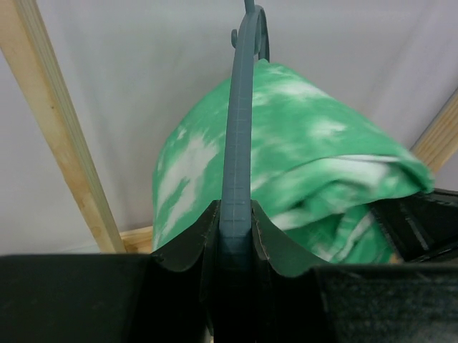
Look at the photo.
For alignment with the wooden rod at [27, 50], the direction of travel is left.
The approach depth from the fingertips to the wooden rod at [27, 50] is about 8 centimeters.
